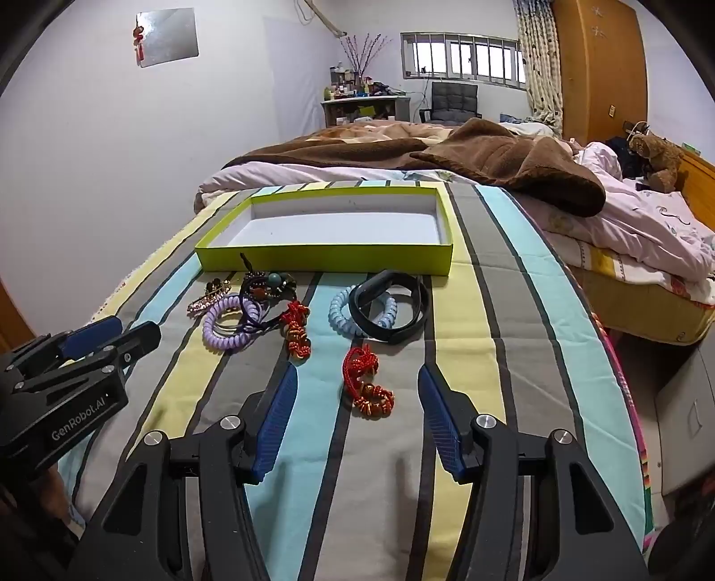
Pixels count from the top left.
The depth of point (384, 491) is 4.6 inches.
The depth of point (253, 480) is 2.5 inches.
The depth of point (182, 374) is 7.2 inches.
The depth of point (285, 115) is 68.6 inches.
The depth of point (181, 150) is 43.1 inches.
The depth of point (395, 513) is 4.2 inches.
